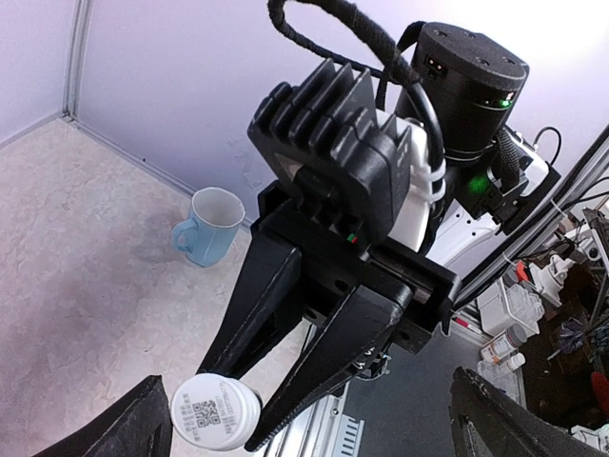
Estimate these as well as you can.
Is the robot hand farther left than the blue mug? Yes or no?
=> No.
Along the camera's depth axis, is the cap at x=216, y=408 closer or farther than the blue mug?
=> Closer.
Give the sideways direction in the photo in which the cap at x=216, y=408 must be moved to align with the gripper.
=> Right.
